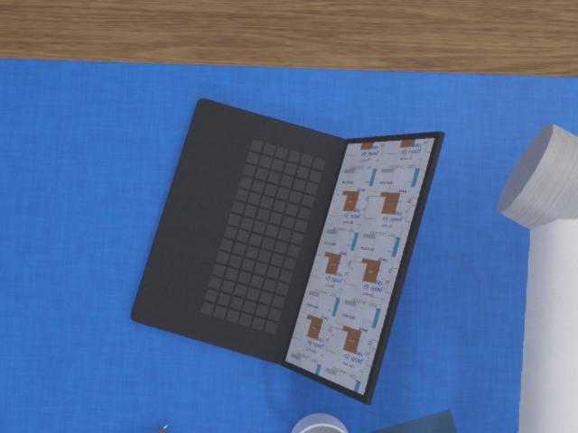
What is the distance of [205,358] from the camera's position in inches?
42.34

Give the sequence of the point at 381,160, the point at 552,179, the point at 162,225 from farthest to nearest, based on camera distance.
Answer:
the point at 162,225, the point at 381,160, the point at 552,179

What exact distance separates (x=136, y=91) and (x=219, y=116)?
0.432ft

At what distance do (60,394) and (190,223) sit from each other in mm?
306

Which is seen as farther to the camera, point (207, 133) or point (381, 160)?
point (207, 133)

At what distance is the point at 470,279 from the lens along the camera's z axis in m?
1.090

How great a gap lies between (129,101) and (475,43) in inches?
43.70

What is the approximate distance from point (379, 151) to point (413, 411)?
0.376 m

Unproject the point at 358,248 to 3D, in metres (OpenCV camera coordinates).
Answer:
(0.091, 0.042, 0.989)

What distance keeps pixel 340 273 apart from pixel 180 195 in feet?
0.869

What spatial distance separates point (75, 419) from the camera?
3.495ft

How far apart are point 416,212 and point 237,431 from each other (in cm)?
41.7

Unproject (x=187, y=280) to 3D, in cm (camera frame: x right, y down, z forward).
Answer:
(-14.6, 9.2, 107.6)

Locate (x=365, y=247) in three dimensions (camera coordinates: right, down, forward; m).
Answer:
(0.100, 0.041, 0.976)

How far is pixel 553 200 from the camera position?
740mm

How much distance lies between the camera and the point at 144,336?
1079 mm

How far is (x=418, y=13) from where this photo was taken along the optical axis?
6.327 feet

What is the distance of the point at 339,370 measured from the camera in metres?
0.943

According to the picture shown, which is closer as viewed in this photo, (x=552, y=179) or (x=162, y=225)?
(x=552, y=179)

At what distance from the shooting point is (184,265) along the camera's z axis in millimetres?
1078

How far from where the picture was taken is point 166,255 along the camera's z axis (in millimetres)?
1080

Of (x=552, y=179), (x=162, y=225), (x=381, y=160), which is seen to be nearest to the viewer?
(x=552, y=179)

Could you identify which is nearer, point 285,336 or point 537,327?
point 537,327
